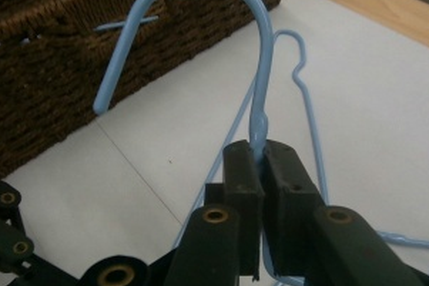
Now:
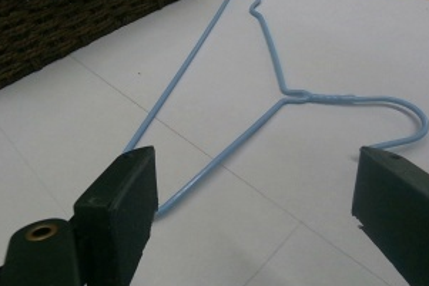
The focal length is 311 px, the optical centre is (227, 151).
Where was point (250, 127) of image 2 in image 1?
hidden
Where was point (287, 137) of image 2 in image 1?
hidden
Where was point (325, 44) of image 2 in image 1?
[375, 144]
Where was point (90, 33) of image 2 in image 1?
[117, 95]
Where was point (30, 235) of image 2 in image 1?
on the gripper
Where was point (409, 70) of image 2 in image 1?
out of view
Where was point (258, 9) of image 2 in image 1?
[302, 74]
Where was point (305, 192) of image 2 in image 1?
out of view
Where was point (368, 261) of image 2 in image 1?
out of view
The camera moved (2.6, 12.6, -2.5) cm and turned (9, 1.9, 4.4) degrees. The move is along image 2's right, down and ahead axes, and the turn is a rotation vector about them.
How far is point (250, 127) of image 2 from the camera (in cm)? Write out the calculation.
In image 1: hidden, so can't triangulate
Estimated depth ≈ 22.7 cm
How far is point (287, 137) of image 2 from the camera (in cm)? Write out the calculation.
In image 1: hidden, so can't triangulate
Estimated depth ≈ 22.0 cm
